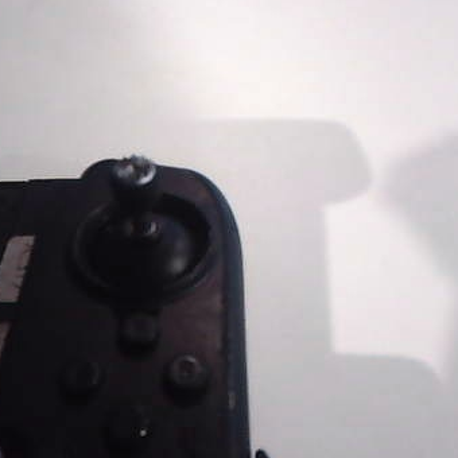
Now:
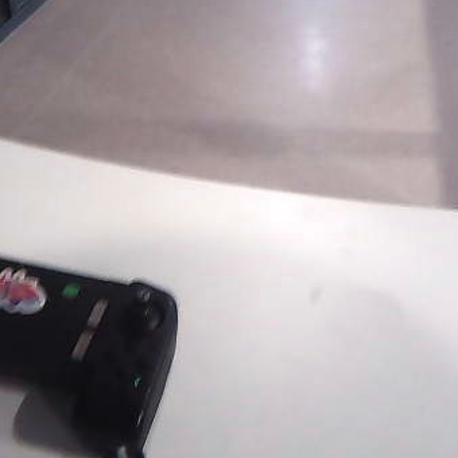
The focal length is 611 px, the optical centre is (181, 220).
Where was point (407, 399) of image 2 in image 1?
out of view
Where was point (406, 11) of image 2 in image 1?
out of view
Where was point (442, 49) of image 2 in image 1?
out of view
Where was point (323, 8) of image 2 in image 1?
out of view
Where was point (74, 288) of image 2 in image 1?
out of view
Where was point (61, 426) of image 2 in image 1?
out of view
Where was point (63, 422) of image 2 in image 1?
out of view
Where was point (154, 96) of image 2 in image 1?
out of view
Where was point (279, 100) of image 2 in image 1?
out of view
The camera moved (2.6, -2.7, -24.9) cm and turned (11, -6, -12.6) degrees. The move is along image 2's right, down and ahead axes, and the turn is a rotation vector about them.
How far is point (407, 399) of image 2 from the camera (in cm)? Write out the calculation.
In image 1: out of view, so can't triangulate
Depth by eye: about 38.2 cm
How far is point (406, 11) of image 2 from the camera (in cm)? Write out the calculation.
In image 1: out of view, so can't triangulate
Depth by eye: about 269.2 cm
